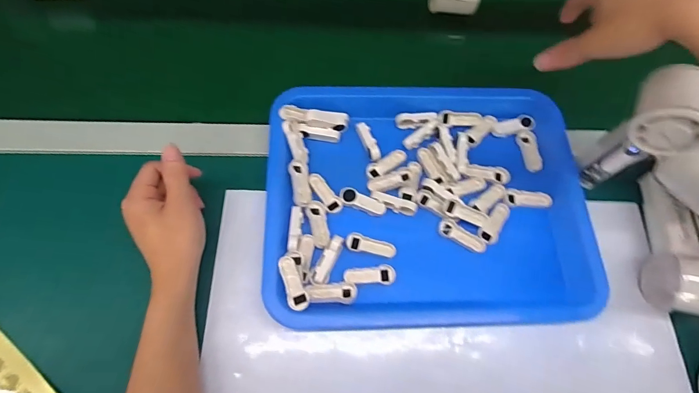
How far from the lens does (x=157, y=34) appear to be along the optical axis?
0.699 metres

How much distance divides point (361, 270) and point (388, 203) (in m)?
0.076

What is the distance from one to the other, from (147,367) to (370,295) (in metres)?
0.199

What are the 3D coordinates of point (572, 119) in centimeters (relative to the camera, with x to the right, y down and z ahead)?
(32.0, -11.1, 55.6)

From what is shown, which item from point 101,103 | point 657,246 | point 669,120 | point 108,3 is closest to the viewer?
point 669,120

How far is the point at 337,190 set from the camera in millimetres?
421

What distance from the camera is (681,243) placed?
0.392 metres

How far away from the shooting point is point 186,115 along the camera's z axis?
2.725ft

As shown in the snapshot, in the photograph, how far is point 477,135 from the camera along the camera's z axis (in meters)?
0.461

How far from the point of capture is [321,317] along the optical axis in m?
0.359

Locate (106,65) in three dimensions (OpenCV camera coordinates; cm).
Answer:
(-41.8, -22.5, 66.4)

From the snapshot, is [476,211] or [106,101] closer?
[476,211]

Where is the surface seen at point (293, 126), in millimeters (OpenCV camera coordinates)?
(-62, -78, 430)

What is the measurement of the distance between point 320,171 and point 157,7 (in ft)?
1.638

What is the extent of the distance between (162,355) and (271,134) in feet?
0.759

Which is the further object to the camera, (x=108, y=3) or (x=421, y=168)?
(x=108, y=3)

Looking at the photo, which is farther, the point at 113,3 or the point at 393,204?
the point at 113,3

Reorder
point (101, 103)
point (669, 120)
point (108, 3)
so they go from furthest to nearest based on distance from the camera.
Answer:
point (101, 103) → point (108, 3) → point (669, 120)

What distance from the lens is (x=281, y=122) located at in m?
0.421

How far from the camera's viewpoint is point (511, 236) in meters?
0.407

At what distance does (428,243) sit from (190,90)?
637 millimetres

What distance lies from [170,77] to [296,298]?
60.7 cm

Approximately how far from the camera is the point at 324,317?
1.182ft
